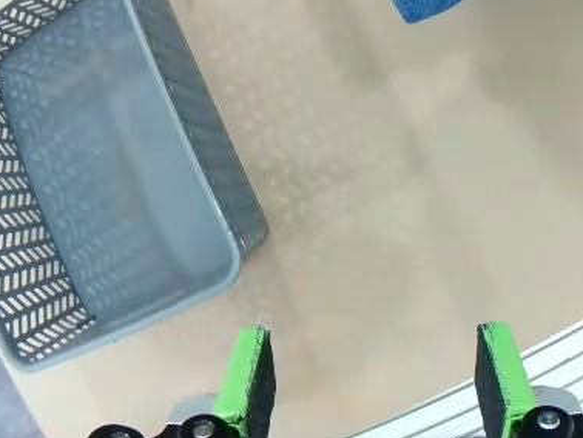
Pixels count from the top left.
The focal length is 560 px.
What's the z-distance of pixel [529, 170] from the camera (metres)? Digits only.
0.429
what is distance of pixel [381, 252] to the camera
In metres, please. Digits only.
0.461
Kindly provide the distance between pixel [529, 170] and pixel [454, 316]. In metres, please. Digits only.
0.139
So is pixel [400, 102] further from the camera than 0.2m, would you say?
Yep
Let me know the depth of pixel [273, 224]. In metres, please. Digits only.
0.475
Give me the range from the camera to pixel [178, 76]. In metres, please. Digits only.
0.412
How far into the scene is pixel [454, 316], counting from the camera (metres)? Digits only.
0.455
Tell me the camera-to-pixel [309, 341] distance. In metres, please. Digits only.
0.481
